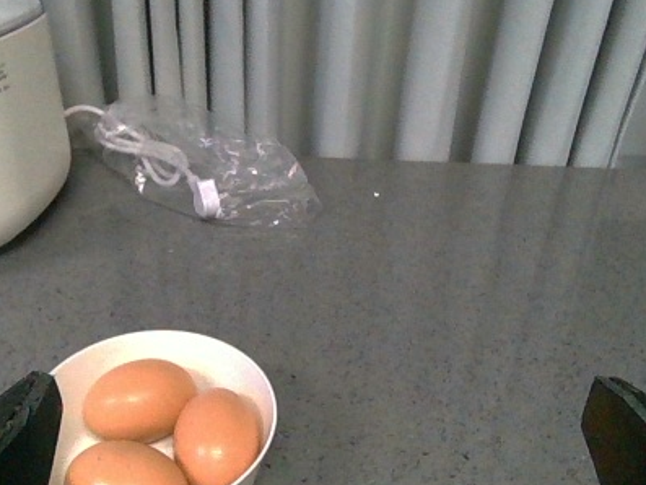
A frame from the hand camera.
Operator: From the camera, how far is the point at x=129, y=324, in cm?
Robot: 42.4 centimeters.
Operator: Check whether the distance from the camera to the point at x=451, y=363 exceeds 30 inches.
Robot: No.
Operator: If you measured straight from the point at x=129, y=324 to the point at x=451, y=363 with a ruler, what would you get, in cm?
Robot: 21.1 centimeters.
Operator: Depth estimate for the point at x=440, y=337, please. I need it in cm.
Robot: 43.9 centimeters.
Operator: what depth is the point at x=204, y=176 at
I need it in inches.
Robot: 22.4 inches.
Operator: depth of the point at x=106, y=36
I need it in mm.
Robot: 641 millimeters.
